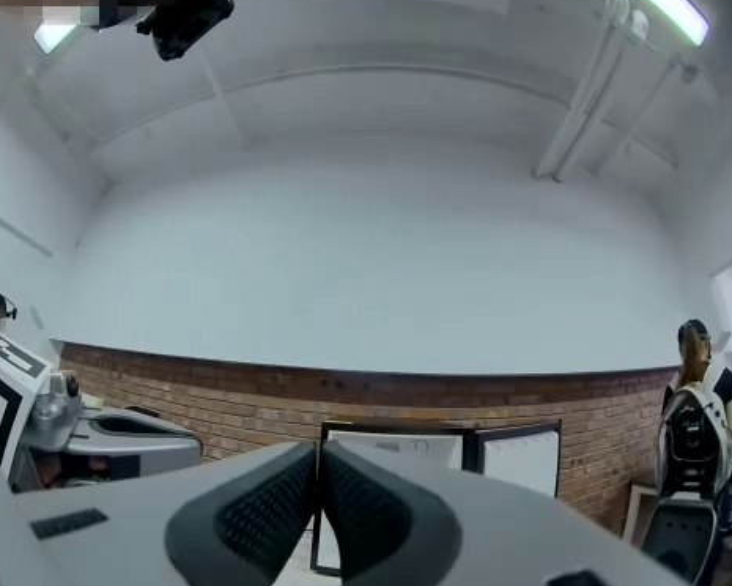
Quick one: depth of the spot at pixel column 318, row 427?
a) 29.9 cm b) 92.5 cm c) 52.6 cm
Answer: b)
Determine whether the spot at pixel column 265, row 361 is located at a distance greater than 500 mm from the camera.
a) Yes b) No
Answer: a)
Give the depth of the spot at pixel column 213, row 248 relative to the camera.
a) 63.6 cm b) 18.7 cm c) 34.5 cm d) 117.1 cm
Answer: d)
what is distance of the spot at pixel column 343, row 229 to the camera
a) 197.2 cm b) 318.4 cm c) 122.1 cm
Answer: c)
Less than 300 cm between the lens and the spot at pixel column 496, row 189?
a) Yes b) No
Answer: a)
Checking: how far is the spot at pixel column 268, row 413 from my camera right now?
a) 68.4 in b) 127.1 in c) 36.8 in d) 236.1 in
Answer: c)
